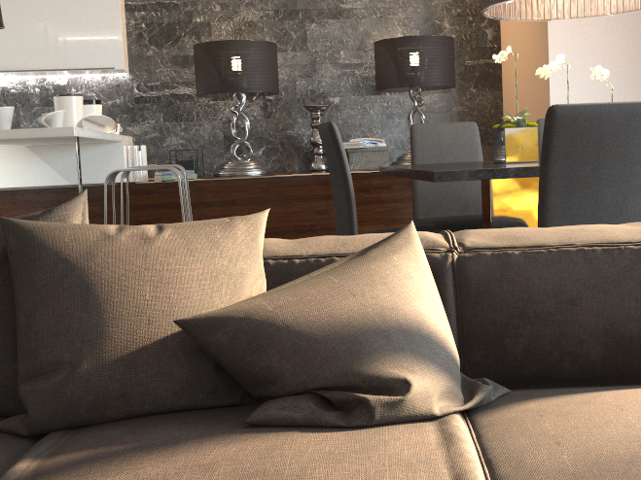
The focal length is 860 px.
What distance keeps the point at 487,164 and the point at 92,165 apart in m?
3.11

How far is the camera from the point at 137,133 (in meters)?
6.41

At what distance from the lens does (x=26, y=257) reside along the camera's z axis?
1.50 meters

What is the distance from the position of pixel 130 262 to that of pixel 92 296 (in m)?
0.09

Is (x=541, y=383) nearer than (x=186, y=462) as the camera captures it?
No

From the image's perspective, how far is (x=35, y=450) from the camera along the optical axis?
1290 mm

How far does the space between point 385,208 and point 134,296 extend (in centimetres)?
460

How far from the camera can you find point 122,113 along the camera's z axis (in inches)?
250

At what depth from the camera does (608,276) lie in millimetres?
1607

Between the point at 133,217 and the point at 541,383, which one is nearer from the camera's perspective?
the point at 541,383

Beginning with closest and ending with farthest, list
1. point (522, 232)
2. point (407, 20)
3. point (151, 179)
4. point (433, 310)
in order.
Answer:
point (433, 310)
point (522, 232)
point (151, 179)
point (407, 20)

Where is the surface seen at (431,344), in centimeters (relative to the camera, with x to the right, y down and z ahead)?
(18, 17, 140)

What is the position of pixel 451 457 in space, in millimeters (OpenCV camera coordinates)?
(179, 295, 1170)

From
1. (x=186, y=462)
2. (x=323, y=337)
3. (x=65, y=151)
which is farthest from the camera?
(x=65, y=151)

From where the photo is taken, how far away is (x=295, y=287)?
1459 millimetres

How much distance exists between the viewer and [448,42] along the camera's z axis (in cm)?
609

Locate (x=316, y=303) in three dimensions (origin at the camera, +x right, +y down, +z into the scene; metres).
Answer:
(-0.01, 0.10, 1.41)

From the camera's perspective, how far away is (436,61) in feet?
19.7

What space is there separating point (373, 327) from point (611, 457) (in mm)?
417

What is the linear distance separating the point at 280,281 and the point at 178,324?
0.97 ft

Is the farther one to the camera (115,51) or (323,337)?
(115,51)

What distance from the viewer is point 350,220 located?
11.0ft

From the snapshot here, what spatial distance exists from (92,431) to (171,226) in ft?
1.33
